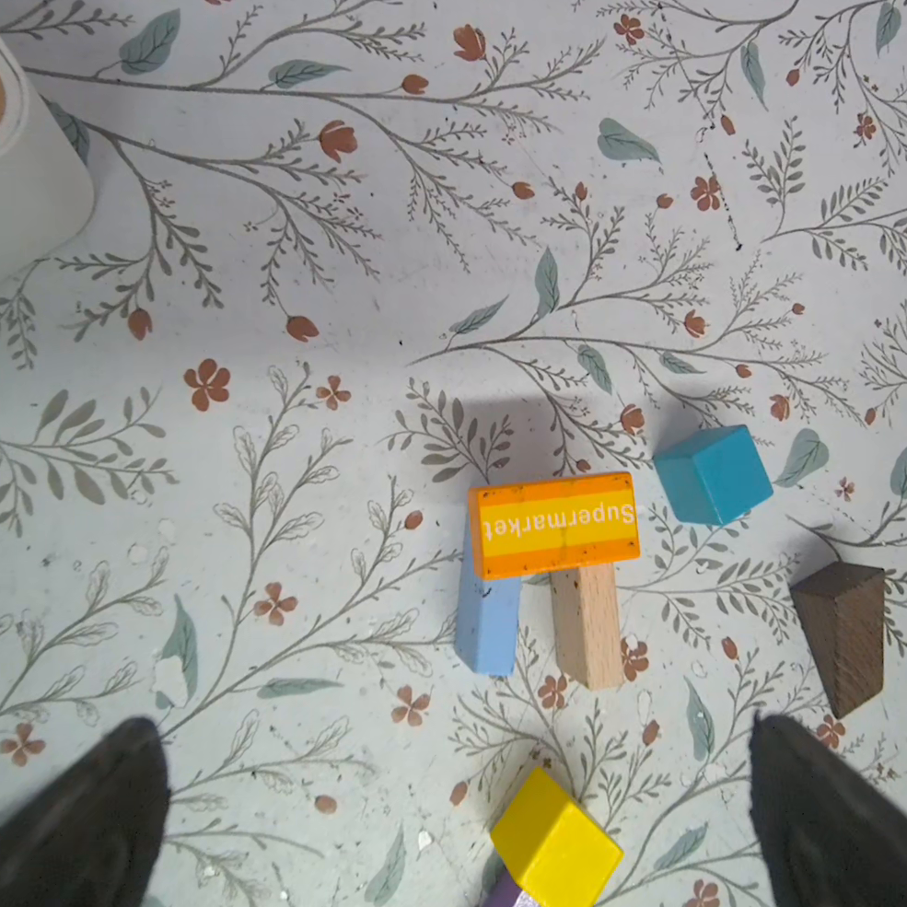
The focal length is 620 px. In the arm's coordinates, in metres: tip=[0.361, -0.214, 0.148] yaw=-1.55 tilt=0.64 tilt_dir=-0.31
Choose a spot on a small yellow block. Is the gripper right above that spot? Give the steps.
Small yellow block: at (556, 852)
Spot straight below the gripper: (368, 599)
Offset right in the picture ≈ 0.062 m
Offset up in the picture ≈ -0.077 m
Picture right, in the arm's axes = (cos(yaw), sin(yaw)) = (cos(-1.55), sin(-1.55)) = (0.021, -1.000)
Picture up, in the arm's axes = (-sin(yaw), cos(yaw)) = (1.000, 0.021)
Move = offset right × picture right + offset up × picture up = 0.062 × (0.021, -1.000) + (-0.077) × (1.000, 0.021) = (-0.076, -0.064) m
Target = tip + move = (0.361, -0.214) + (-0.076, -0.064) = (0.285, -0.278) m
Length of the move = √((-0.076)² + (-0.064)²) = 0.099 m
Lined up (within 0.02 m)? 0.099 ≥ 0.02, so no
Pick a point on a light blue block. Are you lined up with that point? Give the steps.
Light blue block: at (710, 471)
Spot straight below the gripper: (368, 599)
Offset right in the picture ≈ 0.131 m
Offset up in the picture ≈ 0.044 m
Picture right, in the arm's axes = (cos(yaw), sin(yaw)) = (cos(-1.55), sin(-1.55)) = (0.021, -1.000)
Picture up, in the arm's axes = (-sin(yaw), cos(yaw)) = (1.000, 0.021)
Move = offset right × picture right + offset up × picture up = 0.131 × (0.021, -1.000) + 0.044 × (1.000, 0.021) = (0.047, -0.130) m
Target = tip + move = (0.361, -0.214) + (0.047, -0.130) = (0.408, -0.344) m
Length of the move = √(0.047² + (-0.130)²) = 0.138 m
Lined up (within 0.02 m)? 0.138 ≥ 0.02, so no
